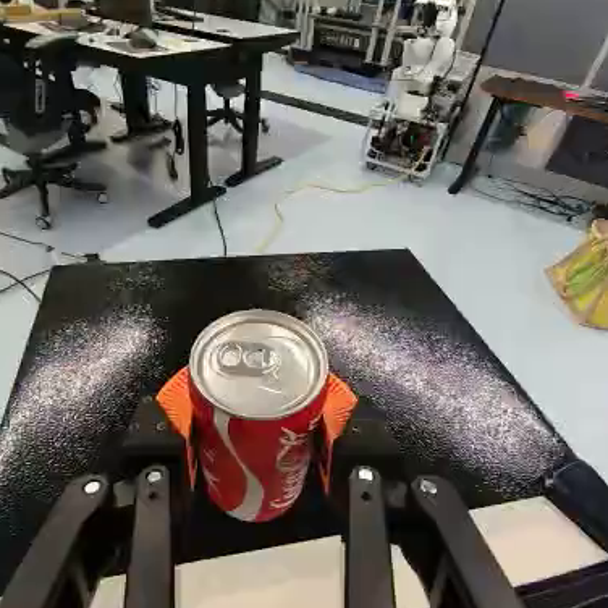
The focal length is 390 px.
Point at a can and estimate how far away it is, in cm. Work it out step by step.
Pixel: (259, 364)
Edges: (194, 416), (320, 416)
Size in the image = 320 − 194 = 126 px
Physical size ≈ 4.9 cm
Distance from the camera = focal length × physical size / size in the image = 390 × 4.9 / 126 = 15.2 cm
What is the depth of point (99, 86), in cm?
389.6
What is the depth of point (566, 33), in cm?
237.0
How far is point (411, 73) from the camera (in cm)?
250.0
